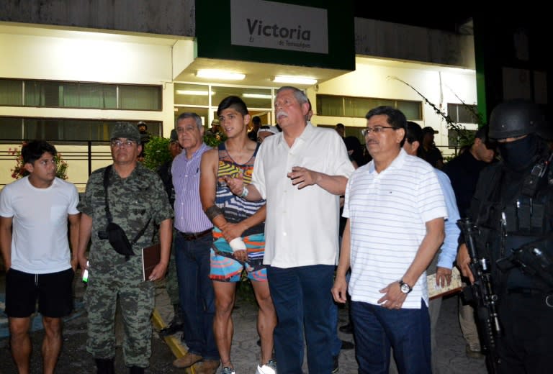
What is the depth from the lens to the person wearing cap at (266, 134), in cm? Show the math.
Edges: (257, 139), (277, 128)
True size across the line of sight: about 25.3 cm
Apparent size = sqrt((277 - 257)^2 + (139 - 128)^2) = 23 px
Focal length: about 490 px
Distance = focal length * true size / apparent size = 490 * 25.3 / 23 = 539.0 cm
